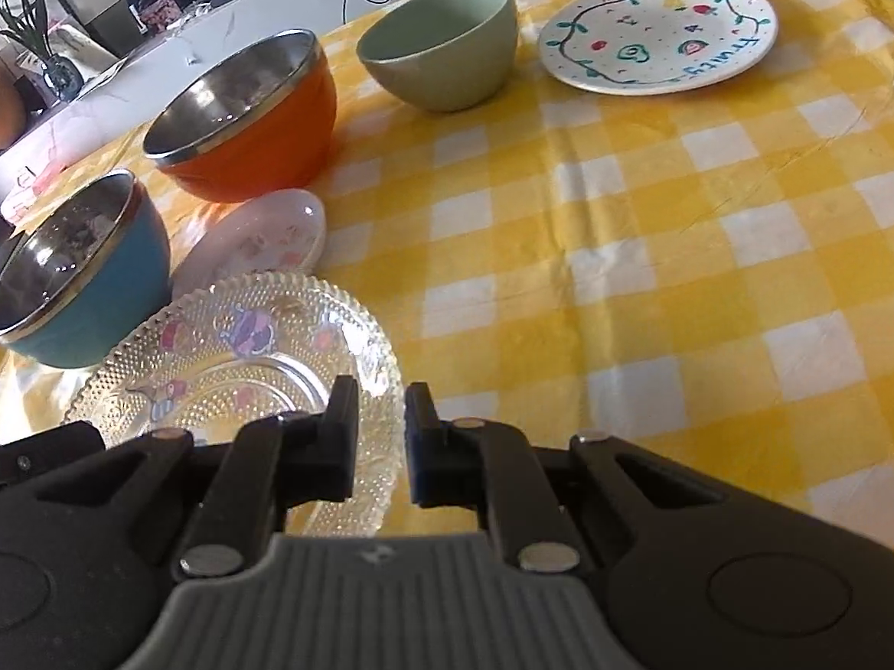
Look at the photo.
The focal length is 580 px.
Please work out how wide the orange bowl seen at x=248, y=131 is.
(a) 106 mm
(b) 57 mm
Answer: a
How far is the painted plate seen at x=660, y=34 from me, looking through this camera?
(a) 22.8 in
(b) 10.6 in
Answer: b
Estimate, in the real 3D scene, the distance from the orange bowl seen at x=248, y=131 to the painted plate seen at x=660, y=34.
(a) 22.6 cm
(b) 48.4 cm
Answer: a
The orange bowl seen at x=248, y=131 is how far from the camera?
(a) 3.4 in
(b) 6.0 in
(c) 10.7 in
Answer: c
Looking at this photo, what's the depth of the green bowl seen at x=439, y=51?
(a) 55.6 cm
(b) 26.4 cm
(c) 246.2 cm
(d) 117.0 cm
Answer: b
